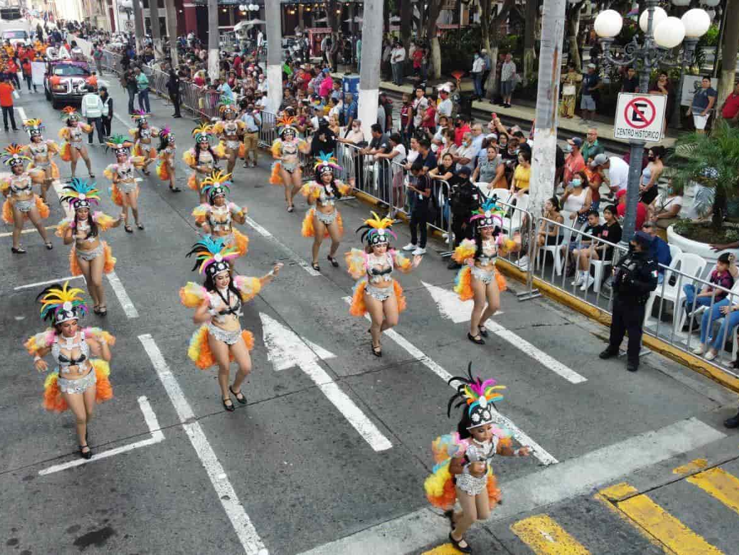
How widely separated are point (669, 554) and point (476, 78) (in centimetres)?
2447

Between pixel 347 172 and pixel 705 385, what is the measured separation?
1040 centimetres

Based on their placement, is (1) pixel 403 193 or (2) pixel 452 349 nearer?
(2) pixel 452 349

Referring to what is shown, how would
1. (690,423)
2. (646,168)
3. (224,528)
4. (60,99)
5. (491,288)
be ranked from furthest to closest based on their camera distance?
(60,99) → (646,168) → (491,288) → (690,423) → (224,528)

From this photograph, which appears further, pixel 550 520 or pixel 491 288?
pixel 491 288

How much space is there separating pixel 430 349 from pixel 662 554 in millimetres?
4181

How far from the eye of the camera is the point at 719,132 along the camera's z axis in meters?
11.2

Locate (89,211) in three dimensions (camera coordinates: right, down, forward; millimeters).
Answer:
(-3880, -918, 10376)

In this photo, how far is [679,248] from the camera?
1068cm

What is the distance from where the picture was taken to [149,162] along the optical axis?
60.1ft

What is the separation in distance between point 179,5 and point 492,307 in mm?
66683

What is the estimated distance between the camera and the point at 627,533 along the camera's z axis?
20.5 feet

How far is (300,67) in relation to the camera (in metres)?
31.0

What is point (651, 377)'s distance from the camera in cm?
888

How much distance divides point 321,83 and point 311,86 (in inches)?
26.6

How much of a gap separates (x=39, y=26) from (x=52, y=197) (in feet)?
195

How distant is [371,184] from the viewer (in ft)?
54.1

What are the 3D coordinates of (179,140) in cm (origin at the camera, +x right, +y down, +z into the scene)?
(-614, -441, 2418)

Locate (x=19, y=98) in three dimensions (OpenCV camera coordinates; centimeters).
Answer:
(-1638, -834, 3504)

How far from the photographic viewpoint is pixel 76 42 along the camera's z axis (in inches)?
2260

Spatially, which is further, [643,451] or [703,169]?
[703,169]

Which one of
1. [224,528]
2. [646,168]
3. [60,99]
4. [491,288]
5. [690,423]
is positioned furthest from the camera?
[60,99]

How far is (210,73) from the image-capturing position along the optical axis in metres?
32.0
